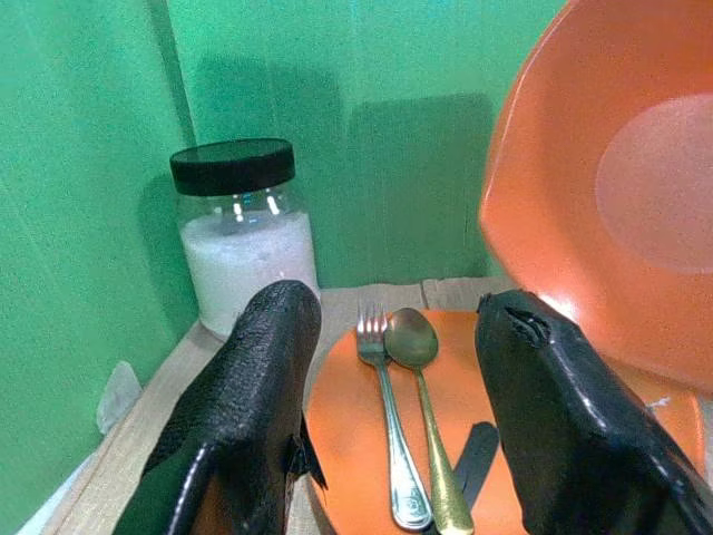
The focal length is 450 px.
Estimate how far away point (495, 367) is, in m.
0.090
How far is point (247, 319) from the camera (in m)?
0.081
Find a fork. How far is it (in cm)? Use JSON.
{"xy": [399, 455], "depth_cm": 25.6}
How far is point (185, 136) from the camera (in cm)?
41.0
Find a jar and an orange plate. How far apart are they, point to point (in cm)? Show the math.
Jar: at (241, 229), depth ≈ 34.5 cm
Orange plate: at (358, 429), depth ≈ 27.7 cm
Offset across the image ≈ 15.6 cm
Depth offset = 34.5 - 27.7 = 6.8 cm
Distance = √(offset across the image² + depth offset²) = √(15.6² + 6.8²) = 17.0 cm
